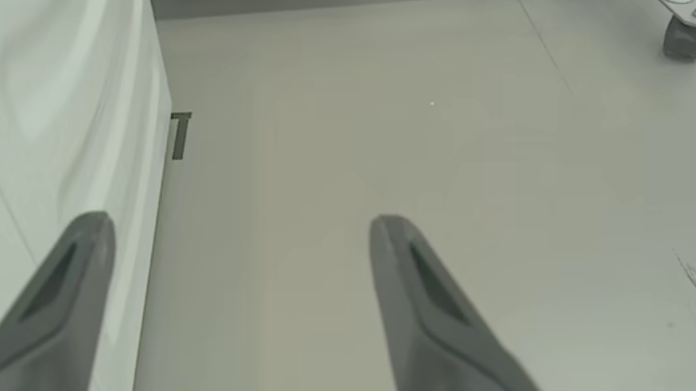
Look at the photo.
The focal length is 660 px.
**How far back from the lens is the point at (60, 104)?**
Around 15.0 in.

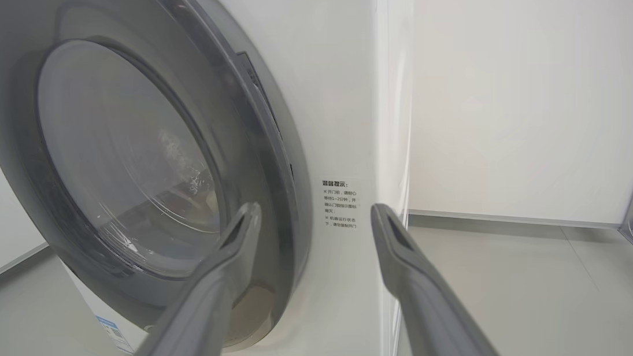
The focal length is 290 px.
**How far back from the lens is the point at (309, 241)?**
Around 10.5 in.

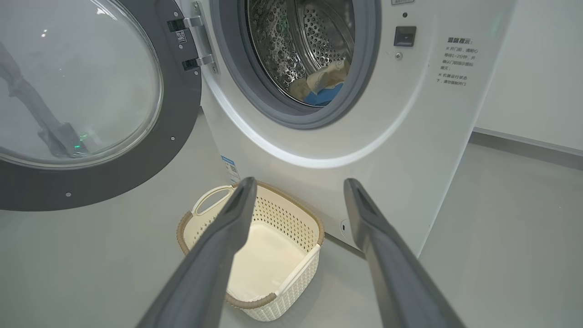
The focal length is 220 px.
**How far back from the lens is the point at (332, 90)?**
Around 21.2 in.

